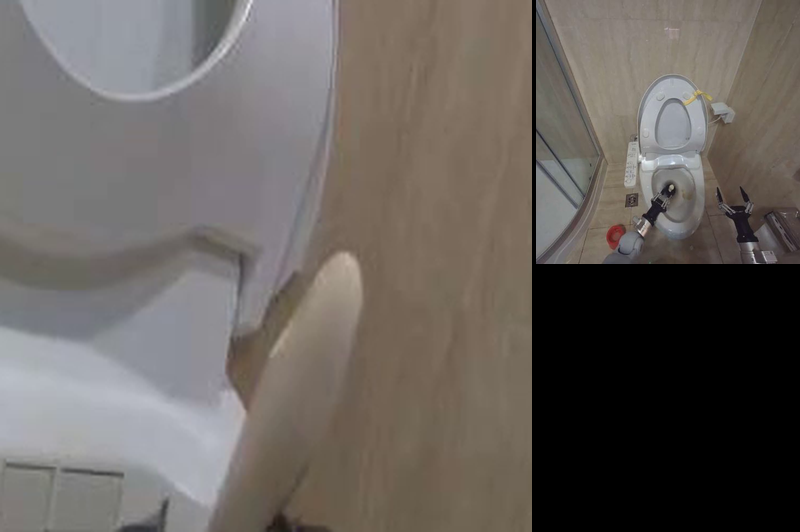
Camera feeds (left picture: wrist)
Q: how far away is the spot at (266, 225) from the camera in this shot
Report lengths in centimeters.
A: About 47.4 cm from the camera.
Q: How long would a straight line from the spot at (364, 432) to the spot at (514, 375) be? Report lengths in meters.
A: 0.157 m or so.
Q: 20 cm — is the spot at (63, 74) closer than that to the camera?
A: No
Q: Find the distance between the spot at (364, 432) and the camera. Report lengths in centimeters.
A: Around 72.1 cm.
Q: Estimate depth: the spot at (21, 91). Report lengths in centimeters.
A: 33.8 cm or so.
